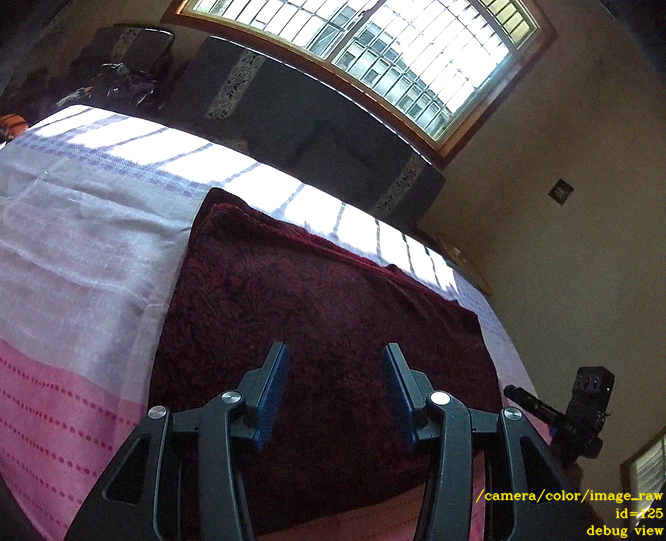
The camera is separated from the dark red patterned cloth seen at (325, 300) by 20.4 cm.
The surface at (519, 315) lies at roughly 140.5 cm from the camera.
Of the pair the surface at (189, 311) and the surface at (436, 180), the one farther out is the surface at (436, 180).
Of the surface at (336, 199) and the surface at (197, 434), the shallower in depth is the surface at (197, 434).
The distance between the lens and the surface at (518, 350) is 134.6 cm.
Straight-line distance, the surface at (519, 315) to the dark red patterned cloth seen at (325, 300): 176.2 cm.
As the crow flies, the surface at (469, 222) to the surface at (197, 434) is 212.5 cm.
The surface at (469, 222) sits 179.6 cm from the camera.
